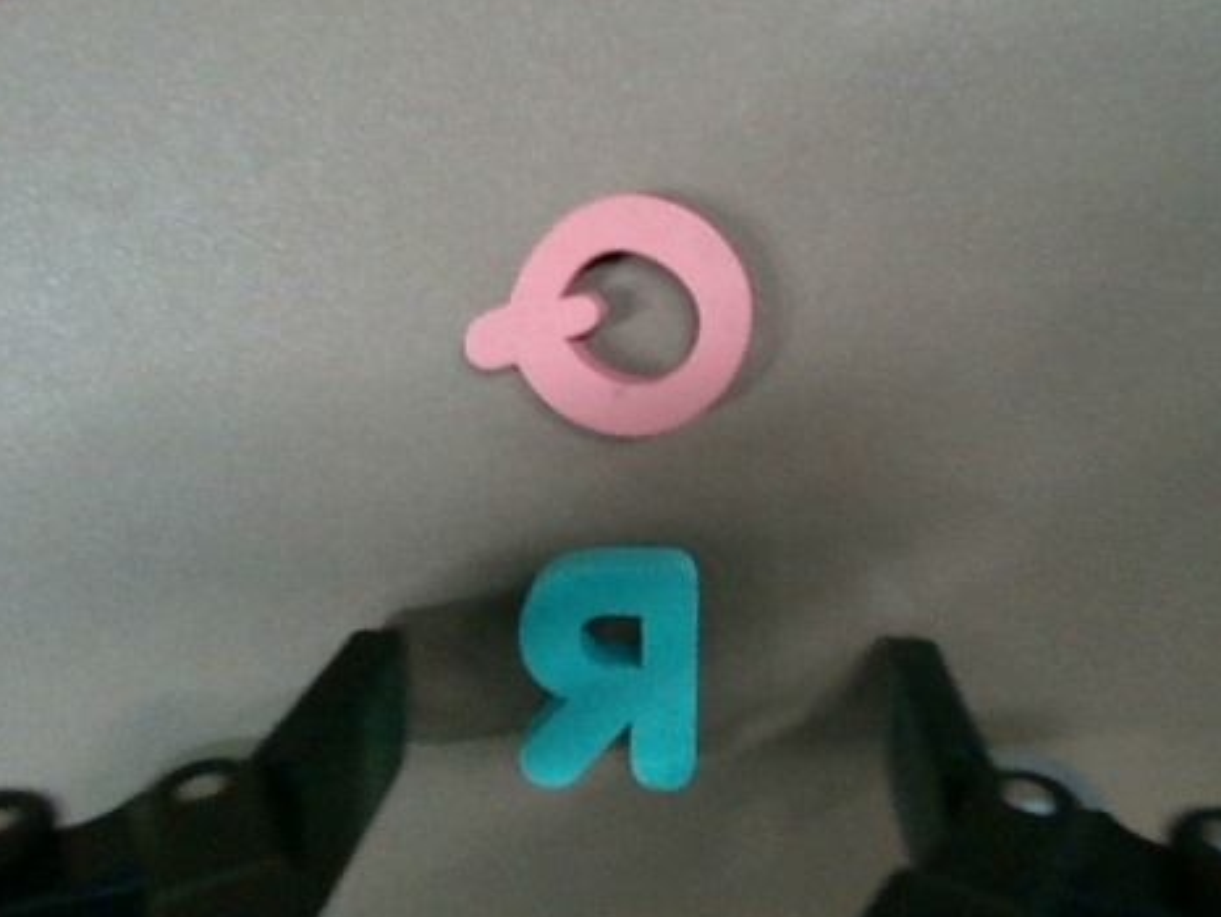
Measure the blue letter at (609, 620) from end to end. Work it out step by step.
Actual span: about 2.8 cm
Endpoints: (609, 548), (609, 745)
Span in pixels = 745 - 548 = 197 px
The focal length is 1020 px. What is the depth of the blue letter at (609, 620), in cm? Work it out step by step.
Depth = focal length * actual span / span in pixels = 1020 * 2.8 / 197 = 14.5 cm
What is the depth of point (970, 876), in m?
0.095
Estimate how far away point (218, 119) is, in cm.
14.0
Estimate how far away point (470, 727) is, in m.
0.152
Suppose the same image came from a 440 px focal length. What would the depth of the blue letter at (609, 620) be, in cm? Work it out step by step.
Depth = focal length * actual span / span in pixels = 440 * 2.8 / 197 = 6.3 cm
